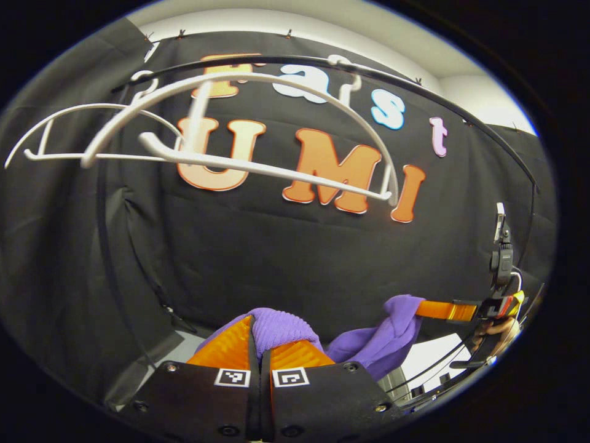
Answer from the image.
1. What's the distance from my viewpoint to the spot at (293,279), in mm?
It's 845 millimetres away.
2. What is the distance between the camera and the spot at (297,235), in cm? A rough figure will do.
About 78 centimetres from the camera.
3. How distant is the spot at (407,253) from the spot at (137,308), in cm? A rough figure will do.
133 centimetres or so.
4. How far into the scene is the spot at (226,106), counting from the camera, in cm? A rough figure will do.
Somewhere near 59 centimetres.
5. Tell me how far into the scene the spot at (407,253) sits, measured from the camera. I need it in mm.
I'd say 836 millimetres.
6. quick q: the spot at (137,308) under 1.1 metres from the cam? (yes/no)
yes
